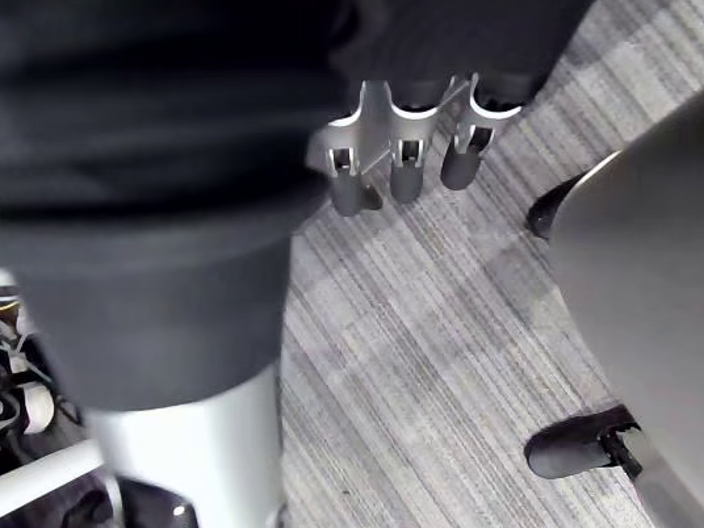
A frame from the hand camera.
- Camera distance of the spot at pixel (344, 447)? Tell me briefly.
- It's roughly 67.8 centimeters from the lens.
- The spot at pixel (497, 452) — depth? Tell me briefly.
- About 59.5 centimeters.
- Say the depth of the spot at pixel (339, 195). Tell me briefly.
- Roughly 17.3 centimeters.
